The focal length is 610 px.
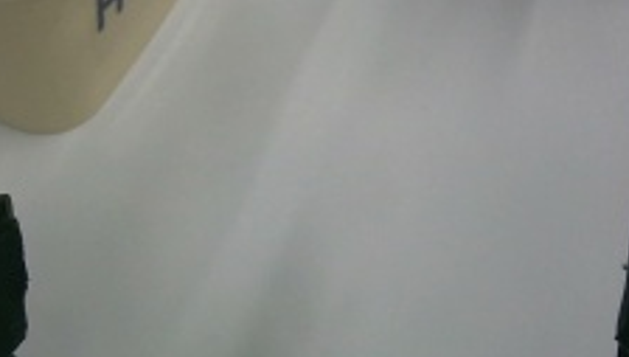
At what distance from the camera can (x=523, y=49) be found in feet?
1.023

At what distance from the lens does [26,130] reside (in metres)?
0.246

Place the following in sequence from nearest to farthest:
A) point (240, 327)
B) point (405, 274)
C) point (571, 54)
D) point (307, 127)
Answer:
1. point (240, 327)
2. point (405, 274)
3. point (307, 127)
4. point (571, 54)

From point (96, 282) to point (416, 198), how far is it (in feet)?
0.441

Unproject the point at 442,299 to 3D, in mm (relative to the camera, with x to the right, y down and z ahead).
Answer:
(49, 47, 242)

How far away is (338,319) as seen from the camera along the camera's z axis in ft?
0.758

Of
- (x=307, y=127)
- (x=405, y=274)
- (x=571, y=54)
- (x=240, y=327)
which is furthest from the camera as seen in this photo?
(x=571, y=54)

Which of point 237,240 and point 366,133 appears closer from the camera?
point 237,240

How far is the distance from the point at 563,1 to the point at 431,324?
196 millimetres

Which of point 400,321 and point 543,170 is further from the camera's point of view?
point 543,170

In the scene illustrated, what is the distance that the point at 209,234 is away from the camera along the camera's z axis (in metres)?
0.239

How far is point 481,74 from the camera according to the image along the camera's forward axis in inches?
11.81

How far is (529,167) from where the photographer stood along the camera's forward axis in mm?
279

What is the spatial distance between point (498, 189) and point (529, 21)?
0.104 meters

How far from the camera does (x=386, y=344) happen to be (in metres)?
0.229

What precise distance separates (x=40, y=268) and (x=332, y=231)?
0.115m

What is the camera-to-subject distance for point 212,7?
29.6 centimetres

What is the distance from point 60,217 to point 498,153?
0.622 ft

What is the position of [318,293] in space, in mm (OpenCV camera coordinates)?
(1, 45, 235)

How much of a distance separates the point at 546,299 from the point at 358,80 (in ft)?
0.408

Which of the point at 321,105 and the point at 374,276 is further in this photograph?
the point at 321,105

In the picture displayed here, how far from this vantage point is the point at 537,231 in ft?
0.864

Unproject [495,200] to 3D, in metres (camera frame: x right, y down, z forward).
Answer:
(0.077, 0.010, 0.267)
